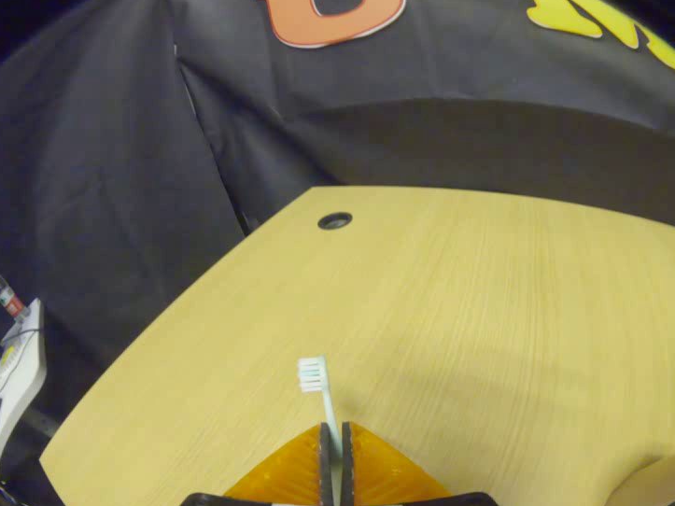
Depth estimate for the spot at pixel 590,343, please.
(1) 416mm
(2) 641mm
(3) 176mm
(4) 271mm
3
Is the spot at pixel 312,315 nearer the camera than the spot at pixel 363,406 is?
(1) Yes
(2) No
2
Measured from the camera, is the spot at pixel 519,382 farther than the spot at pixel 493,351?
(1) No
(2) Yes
1
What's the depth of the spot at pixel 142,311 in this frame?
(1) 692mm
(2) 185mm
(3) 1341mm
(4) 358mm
1
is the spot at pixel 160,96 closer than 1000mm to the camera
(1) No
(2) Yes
2
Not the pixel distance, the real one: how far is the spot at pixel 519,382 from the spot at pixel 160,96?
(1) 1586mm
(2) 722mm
2
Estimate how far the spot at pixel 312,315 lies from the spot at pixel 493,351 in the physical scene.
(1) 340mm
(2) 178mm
2
